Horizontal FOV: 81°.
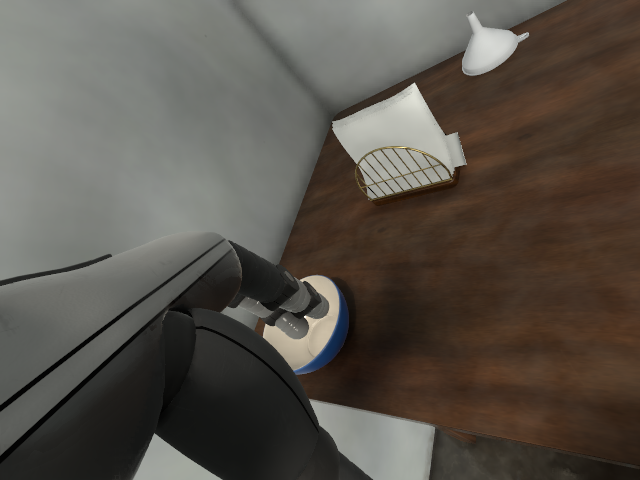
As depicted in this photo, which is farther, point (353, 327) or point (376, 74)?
point (376, 74)

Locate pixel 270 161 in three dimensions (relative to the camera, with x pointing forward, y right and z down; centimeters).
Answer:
(82.8, -10.9, -17.3)

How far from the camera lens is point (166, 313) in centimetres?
8.2

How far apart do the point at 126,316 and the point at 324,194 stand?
757mm

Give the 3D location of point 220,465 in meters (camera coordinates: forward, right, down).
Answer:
(0.081, -0.021, 0.049)

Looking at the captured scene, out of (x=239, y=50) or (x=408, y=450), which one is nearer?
(x=239, y=50)

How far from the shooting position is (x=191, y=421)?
77mm

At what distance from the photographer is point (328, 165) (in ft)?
2.864

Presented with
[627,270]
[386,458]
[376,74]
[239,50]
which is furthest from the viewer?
[386,458]

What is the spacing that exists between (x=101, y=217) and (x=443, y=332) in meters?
0.512

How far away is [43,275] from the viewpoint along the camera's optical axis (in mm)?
76

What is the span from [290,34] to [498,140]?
0.533 meters

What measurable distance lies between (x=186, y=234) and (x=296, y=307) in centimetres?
7.7

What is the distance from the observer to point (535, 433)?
349 mm

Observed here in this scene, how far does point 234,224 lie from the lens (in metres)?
0.736

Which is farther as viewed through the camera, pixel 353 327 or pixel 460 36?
pixel 460 36

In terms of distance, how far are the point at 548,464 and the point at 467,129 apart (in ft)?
2.880

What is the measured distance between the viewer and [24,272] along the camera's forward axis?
48.9cm

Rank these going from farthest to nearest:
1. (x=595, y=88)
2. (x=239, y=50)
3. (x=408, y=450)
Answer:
1. (x=408, y=450)
2. (x=239, y=50)
3. (x=595, y=88)

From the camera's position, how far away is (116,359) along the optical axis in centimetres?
6.2

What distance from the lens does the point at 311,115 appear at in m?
0.951

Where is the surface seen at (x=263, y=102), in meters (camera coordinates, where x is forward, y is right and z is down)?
(0.838, -0.126, -0.306)

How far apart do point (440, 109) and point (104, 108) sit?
57.9 cm
